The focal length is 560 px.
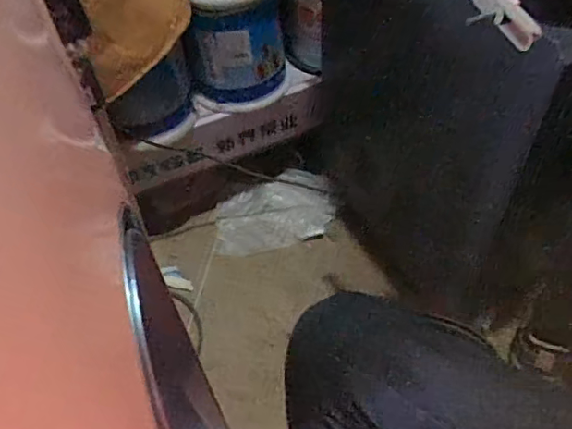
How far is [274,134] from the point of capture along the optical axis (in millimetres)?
1249

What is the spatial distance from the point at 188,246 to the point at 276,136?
1.054ft

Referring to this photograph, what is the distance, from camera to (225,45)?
1.054 meters

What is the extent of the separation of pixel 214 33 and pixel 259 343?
61.6 cm

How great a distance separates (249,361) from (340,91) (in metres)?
0.605

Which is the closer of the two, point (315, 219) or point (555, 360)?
point (555, 360)

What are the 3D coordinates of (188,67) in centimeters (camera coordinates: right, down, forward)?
(-18.6, -28.2, 106.9)

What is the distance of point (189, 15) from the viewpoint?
97.9 centimetres

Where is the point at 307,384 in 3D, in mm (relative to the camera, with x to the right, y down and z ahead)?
(22, 177, 586)

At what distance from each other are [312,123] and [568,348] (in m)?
0.671

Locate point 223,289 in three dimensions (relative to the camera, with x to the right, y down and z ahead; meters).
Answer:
(-0.137, 0.164, 1.215)

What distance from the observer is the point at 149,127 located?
1.122m

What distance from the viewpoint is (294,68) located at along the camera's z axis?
1186 millimetres

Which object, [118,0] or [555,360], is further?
[555,360]

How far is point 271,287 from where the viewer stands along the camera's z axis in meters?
1.234

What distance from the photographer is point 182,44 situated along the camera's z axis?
1.032m

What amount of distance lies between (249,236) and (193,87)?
37.9 centimetres

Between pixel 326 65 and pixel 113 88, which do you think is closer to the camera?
pixel 113 88

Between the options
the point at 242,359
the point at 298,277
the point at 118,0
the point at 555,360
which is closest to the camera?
the point at 118,0

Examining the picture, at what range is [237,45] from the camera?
1070 millimetres

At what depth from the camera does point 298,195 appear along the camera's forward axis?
133.8 centimetres

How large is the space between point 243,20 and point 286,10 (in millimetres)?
96

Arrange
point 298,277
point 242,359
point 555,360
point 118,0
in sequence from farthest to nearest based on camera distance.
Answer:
point 298,277
point 242,359
point 555,360
point 118,0
